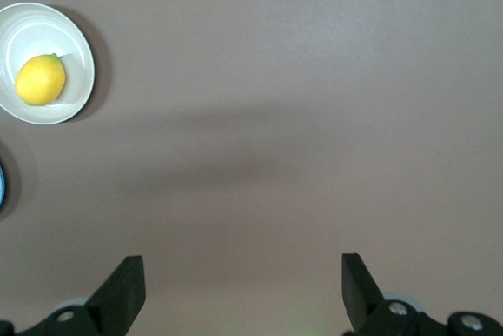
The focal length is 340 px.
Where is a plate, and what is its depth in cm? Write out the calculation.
Position in the image: (23, 30)
Endpoints: (40, 4), (40, 124)
Apparent size = 124 - 4 = 120 px
Real size ≈ 20.2 cm
Depth = focal length * real size / apparent size = 340 * 20.2 / 120 = 57.2 cm
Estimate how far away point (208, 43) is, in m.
0.556
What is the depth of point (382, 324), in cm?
9.7
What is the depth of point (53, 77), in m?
0.543
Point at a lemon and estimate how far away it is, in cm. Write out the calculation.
Position in the image: (41, 78)
Endpoints: (40, 55), (40, 104)
Apparent size = 104 - 55 = 49 px
Real size ≈ 8.0 cm
Depth = focal length * real size / apparent size = 340 * 8.0 / 49 = 55.5 cm
